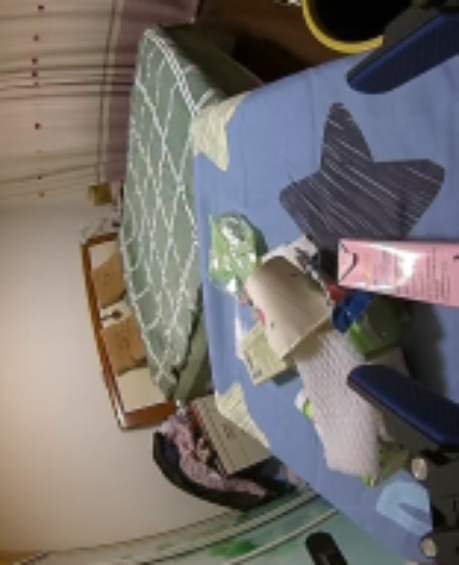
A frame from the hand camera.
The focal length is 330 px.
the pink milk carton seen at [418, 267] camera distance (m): 0.2
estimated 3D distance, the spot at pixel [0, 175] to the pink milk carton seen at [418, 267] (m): 3.8
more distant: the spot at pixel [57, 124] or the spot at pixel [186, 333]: spot at pixel [57, 124]
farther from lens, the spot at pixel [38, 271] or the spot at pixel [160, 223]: spot at pixel [38, 271]
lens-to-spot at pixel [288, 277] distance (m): 0.3
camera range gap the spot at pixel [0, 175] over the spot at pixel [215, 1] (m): 0.8
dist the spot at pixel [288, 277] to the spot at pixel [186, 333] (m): 1.4
